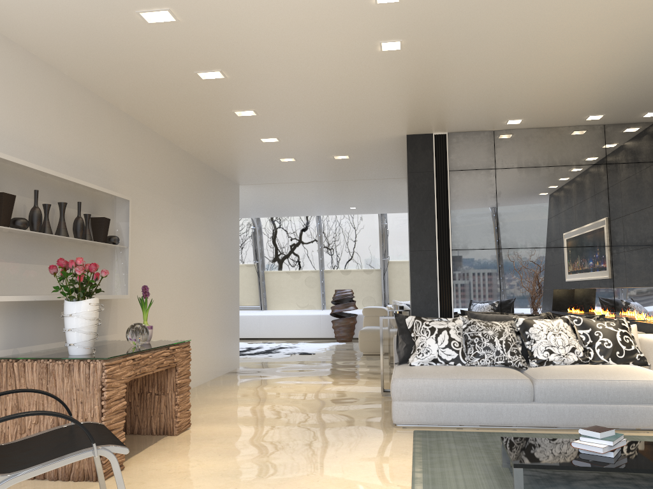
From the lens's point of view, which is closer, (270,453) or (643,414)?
(270,453)

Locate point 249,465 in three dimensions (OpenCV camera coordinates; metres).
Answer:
(-0.52, 1.47, 3.76)

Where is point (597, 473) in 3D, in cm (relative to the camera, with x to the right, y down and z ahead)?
(166, 141, 347)

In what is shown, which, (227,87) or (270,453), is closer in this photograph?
(270,453)

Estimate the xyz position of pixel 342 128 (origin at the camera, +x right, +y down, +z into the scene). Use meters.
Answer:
(0.17, -1.24, 6.08)

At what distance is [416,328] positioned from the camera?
5.48 m

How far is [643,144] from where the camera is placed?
5.97 meters

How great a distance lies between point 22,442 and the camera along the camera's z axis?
289cm

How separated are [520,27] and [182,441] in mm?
3903

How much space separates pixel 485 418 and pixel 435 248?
2.08 meters

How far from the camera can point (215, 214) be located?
7.95m

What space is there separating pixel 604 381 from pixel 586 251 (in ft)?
5.96

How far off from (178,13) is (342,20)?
104 centimetres

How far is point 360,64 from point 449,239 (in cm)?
249

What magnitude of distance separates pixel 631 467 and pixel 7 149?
4.27 m

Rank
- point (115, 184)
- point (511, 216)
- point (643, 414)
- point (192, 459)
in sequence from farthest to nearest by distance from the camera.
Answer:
point (511, 216) > point (115, 184) > point (643, 414) > point (192, 459)

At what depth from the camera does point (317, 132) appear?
6.21 metres

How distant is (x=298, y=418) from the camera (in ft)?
17.0

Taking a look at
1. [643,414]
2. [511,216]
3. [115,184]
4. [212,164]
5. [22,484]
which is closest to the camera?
[22,484]

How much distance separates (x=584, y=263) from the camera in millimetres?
5954

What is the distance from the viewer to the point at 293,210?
12.0 metres

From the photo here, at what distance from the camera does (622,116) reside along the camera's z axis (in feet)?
18.9

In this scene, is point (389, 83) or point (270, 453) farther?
point (389, 83)
